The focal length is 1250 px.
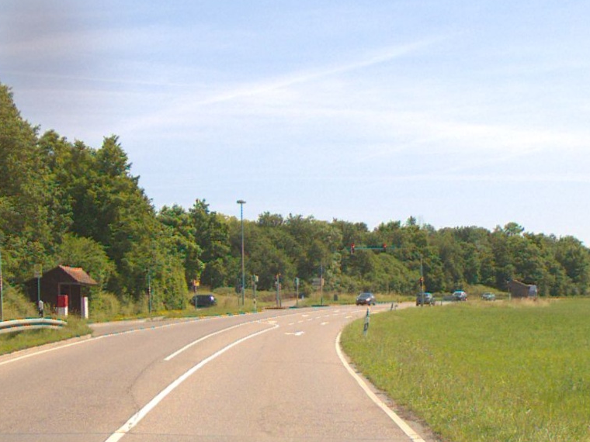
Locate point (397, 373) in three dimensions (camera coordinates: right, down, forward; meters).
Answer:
(2.01, 2.86, 24.59)

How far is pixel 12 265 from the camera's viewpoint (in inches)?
2368

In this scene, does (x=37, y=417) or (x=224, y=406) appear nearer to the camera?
(x=37, y=417)

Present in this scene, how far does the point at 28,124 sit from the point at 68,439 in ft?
189

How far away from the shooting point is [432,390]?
19.6 m

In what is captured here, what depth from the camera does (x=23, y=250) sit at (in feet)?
221

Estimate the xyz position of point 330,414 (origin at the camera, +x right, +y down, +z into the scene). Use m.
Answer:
(0.48, 2.50, 16.88)

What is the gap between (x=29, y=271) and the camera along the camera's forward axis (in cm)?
6877

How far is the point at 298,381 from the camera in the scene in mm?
23791

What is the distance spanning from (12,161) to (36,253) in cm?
528

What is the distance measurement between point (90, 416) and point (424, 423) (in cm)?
425

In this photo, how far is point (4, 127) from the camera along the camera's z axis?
67.1 meters

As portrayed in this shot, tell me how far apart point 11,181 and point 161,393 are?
49.4m

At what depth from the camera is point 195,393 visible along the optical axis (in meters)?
20.0

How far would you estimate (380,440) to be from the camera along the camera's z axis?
13681 millimetres

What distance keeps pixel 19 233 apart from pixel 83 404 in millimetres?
53263

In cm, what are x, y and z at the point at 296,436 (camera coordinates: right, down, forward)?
(1, 230, 1391)

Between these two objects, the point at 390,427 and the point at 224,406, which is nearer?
the point at 390,427

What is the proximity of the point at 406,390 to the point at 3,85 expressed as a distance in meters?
54.4

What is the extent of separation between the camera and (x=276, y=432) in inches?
569
